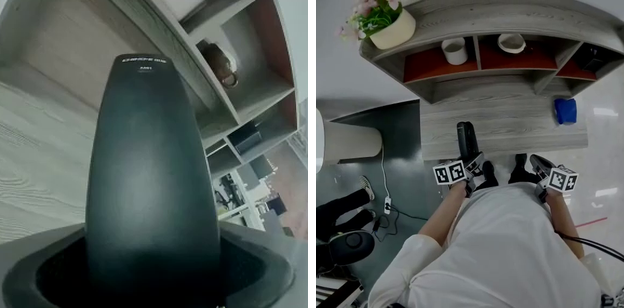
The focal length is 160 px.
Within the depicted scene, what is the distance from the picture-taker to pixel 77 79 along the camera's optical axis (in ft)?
1.405

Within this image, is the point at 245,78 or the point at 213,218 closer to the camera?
the point at 213,218

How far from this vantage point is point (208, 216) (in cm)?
7.3

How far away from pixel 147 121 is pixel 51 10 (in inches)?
17.51

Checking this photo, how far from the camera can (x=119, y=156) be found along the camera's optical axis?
8.2cm

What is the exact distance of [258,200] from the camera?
2.253 meters

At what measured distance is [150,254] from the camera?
66 mm

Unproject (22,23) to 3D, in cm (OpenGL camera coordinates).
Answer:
(-29.7, 29.0, -23.8)

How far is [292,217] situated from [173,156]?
5.176 meters

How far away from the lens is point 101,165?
8.0cm

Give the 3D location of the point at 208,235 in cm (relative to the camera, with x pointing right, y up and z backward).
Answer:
(2.5, -3.8, -7.0)

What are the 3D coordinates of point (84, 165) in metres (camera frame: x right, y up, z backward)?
(-0.163, -0.027, -0.368)

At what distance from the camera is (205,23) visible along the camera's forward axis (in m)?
0.266

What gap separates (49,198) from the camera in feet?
0.857

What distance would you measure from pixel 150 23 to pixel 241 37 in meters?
0.279

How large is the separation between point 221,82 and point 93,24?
37.8cm

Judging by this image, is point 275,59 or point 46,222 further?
point 275,59

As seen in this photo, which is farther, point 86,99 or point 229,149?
point 229,149

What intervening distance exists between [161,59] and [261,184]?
279.3 cm

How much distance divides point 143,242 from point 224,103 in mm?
498

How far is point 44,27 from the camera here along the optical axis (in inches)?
11.69

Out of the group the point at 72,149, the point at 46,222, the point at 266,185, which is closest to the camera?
the point at 46,222

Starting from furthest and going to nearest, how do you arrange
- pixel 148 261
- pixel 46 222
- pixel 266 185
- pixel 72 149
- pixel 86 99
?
1. pixel 266 185
2. pixel 86 99
3. pixel 72 149
4. pixel 46 222
5. pixel 148 261
